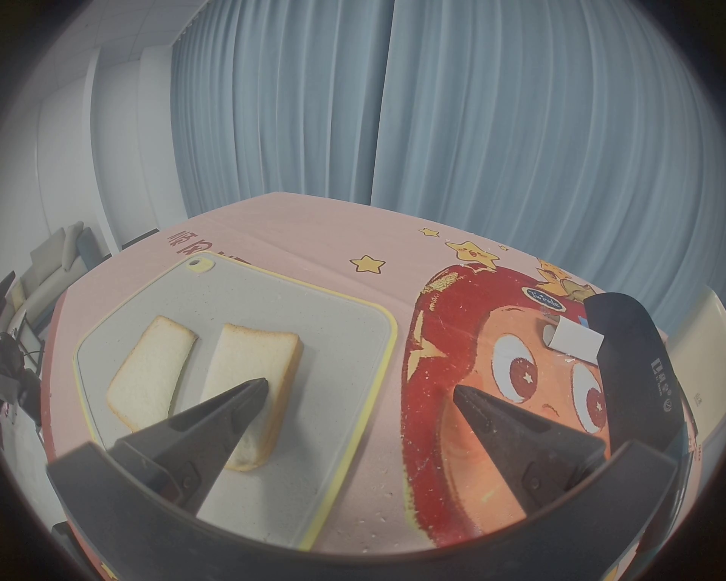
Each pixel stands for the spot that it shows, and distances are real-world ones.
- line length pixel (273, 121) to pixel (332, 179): 23.9 inches.
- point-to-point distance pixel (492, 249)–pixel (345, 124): 34.9 inches.
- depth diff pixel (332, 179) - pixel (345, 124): 7.5 inches.
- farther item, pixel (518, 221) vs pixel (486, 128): Pixel (518, 221).
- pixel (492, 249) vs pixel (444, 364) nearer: Pixel (444, 364).
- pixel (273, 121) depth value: 35.6 inches.
